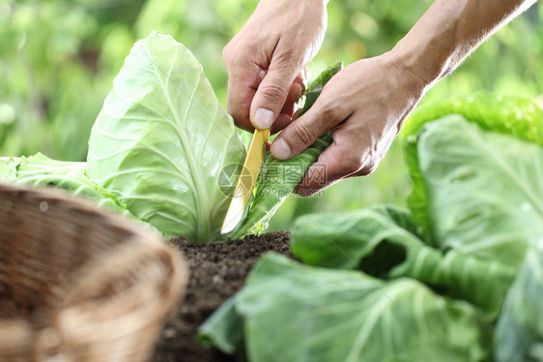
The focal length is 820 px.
The knife is how far from the camera? Measure in centimetres. Answer in a sentence.
I'd say 84.9 centimetres.
Which sits further from the lens, the surface at (x=153, y=123) or the surface at (x=254, y=306)? Tell me briefly.
Probably the surface at (x=153, y=123).
I'd like the distance from the camera to the surface at (x=200, y=110). Measure in centimetres. Answer in a sentence.
Its depth is about 84.6 centimetres.
Now find how far the surface at (x=238, y=50) is from the knife at pixel (x=246, y=180). Measure in centimetres. Tell me briefly.
About 19.1 centimetres apart.
Give the 3D distance separating the surface at (x=254, y=306) and the surface at (x=153, y=123). Measure in centimetres. Answer in a sentence.
I'd say 29.7 centimetres.
Depth reading at the surface at (x=238, y=50)? Measure in centimetres. Tell me briefly.
Roughly 96.3 centimetres from the viewpoint.
